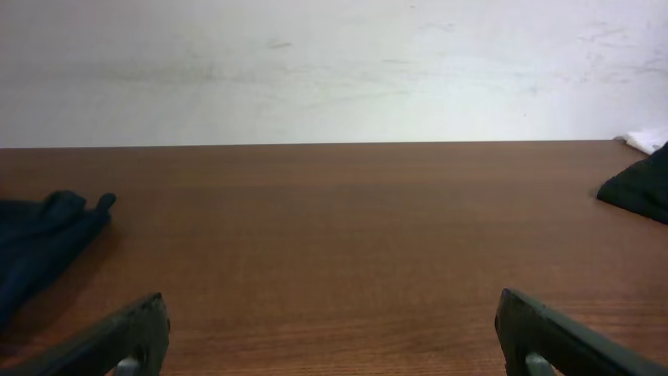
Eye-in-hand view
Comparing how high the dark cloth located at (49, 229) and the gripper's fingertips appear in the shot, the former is higher.
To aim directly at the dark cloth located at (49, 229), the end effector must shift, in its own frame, down.
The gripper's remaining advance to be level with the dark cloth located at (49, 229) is 0.21 m.
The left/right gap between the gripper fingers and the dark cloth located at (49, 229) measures 0.29 m left.
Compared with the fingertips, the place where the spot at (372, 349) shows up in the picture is lower.
